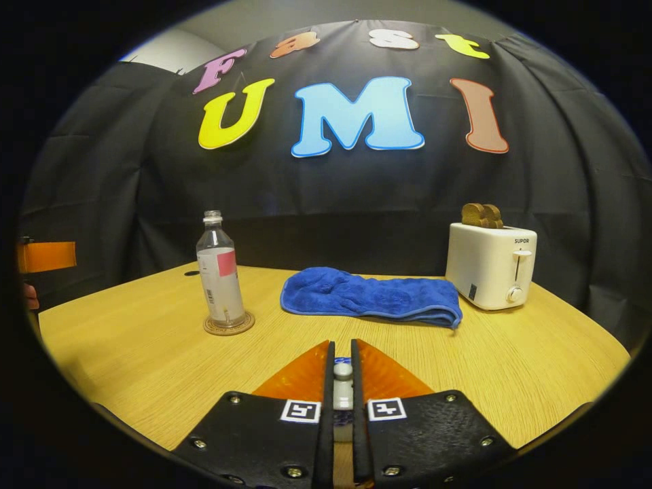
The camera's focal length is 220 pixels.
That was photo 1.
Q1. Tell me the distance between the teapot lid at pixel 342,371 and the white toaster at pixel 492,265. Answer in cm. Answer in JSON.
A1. {"estimate_cm": 33.1}

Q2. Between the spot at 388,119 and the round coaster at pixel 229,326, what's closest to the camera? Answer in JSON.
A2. {"estimate": "round coaster at pixel 229,326"}

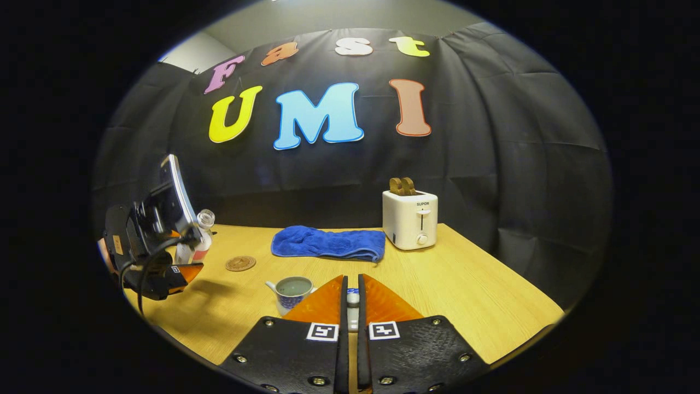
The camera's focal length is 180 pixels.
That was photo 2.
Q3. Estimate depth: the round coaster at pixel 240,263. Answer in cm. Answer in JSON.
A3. {"estimate_cm": 37.8}

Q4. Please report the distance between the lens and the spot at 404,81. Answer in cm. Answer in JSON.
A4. {"estimate_cm": 56.0}

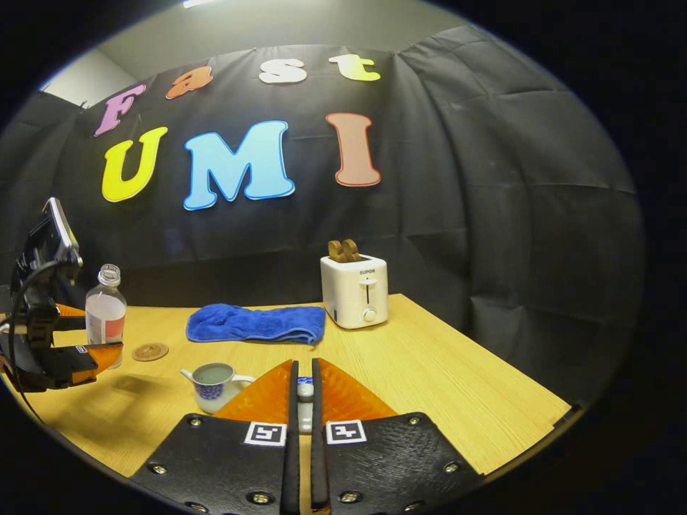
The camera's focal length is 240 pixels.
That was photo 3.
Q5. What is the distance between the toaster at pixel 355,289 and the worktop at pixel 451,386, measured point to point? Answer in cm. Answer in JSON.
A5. {"estimate_cm": 30.0}

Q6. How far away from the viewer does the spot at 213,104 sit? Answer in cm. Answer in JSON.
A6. {"estimate_cm": 55.6}

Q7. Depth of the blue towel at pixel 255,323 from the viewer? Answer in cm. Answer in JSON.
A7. {"estimate_cm": 48.3}

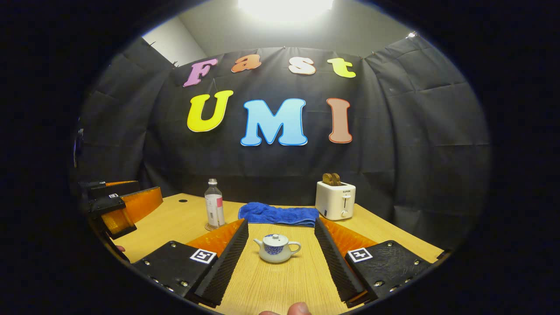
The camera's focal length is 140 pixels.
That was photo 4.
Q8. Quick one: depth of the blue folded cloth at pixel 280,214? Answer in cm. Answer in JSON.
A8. {"estimate_cm": 55.0}

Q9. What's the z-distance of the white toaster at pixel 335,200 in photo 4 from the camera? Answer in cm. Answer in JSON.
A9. {"estimate_cm": 50.7}

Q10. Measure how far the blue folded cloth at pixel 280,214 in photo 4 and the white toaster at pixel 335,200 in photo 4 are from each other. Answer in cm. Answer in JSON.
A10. {"estimate_cm": 23.9}

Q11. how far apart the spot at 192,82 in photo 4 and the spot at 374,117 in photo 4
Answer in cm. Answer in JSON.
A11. {"estimate_cm": 132.9}

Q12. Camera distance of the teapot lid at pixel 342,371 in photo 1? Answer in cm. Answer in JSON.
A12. {"estimate_cm": 9.6}

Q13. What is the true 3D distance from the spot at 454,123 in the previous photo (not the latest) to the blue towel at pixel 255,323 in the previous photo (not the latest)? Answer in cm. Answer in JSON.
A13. {"estimate_cm": 92.3}

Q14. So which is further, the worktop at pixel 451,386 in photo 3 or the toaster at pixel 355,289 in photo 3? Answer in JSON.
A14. {"estimate": "toaster"}

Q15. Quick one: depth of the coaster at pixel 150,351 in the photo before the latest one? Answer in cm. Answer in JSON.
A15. {"estimate_cm": 31.5}

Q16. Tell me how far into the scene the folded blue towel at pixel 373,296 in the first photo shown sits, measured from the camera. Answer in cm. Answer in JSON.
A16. {"estimate_cm": 37.3}

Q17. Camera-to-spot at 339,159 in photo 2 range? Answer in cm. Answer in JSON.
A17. {"estimate_cm": 63.5}

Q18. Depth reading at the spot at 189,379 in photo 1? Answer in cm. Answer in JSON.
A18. {"estimate_cm": 16.1}

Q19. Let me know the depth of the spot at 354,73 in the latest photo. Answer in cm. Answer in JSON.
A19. {"estimate_cm": 75.5}

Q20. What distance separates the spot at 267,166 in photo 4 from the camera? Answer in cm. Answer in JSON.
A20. {"estimate_cm": 74.2}

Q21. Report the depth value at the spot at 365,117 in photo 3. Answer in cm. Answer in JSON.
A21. {"estimate_cm": 67.8}

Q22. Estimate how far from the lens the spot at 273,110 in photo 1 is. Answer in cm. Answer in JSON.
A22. {"estimate_cm": 55.9}

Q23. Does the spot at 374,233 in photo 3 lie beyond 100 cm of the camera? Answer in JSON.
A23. {"estimate": false}

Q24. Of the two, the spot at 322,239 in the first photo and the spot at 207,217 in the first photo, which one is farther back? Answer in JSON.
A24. {"estimate": "spot at 322,239 in the first photo"}

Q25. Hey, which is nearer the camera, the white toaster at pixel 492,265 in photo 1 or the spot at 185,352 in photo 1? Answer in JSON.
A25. {"estimate": "spot at 185,352 in photo 1"}

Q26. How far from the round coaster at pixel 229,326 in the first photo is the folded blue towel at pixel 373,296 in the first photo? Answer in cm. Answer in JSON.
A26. {"estimate_cm": 25.7}

